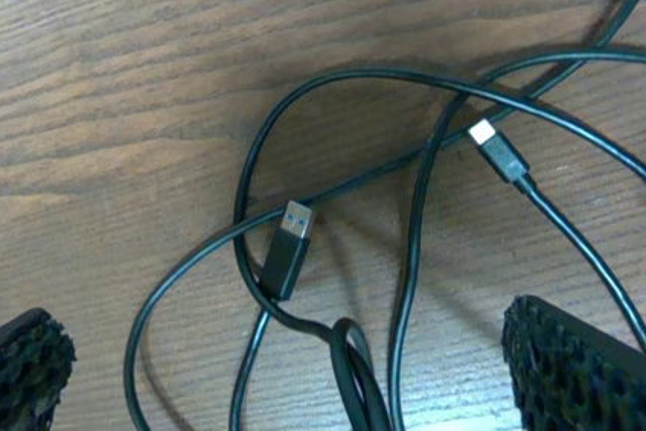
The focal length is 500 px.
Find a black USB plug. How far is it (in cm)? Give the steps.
Position in the image: (291, 239)
Edges: (272, 297), (302, 206)
Apparent size = √((302 − 272)² + (297 − 206)²) = 96 px
Physical size ≈ 3.9 cm
Depth = focal length × physical size / apparent size = 500 × 3.9 / 96 = 20.3 cm
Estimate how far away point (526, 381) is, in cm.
8.7
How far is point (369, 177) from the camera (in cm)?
20.6
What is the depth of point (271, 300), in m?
0.205
